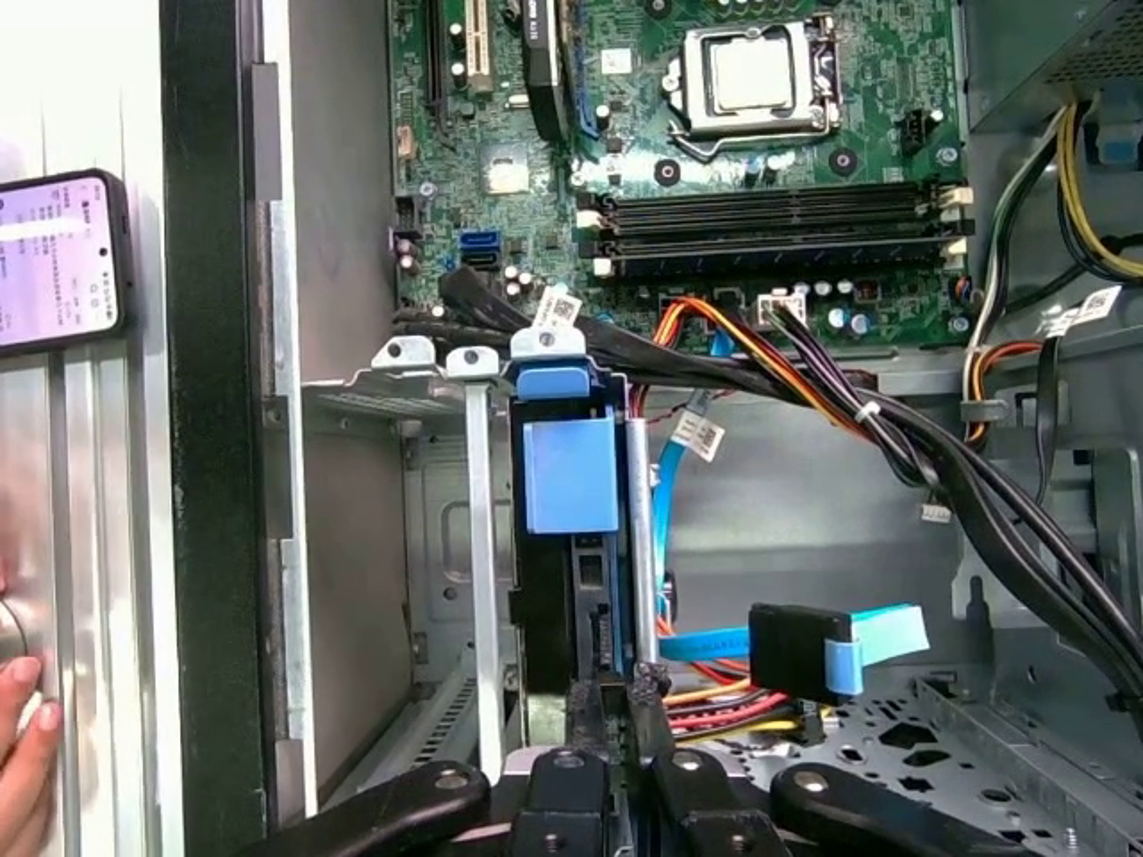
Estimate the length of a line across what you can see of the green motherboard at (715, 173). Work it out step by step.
True span ≈ 24.3 cm
Edges: (395, 173), (961, 173)
Span in pixels = 961 - 395 = 566 px
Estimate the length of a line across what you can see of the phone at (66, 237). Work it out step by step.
True span ≈ 8.0 cm
Edges: (66, 174), (66, 345)
Span in pixels = 345 - 174 = 171 px
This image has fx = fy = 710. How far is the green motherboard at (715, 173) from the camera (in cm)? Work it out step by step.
Distance = focal length × true span / span in pixels = 710 × 24.3 / 566 = 30.5 cm
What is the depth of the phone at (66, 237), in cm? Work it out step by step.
Distance = focal length × true span / span in pixels = 710 × 8.0 / 171 = 33.2 cm
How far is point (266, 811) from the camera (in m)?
0.150
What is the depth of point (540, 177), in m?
0.308
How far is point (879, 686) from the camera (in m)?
0.304
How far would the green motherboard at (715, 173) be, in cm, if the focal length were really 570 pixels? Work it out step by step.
Distance = focal length × true span / span in pixels = 570 × 24.3 / 566 = 24.5 cm
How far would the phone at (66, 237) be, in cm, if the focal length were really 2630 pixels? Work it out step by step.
Distance = focal length × true span / span in pixels = 2630 × 8.0 / 171 = 123.0 cm
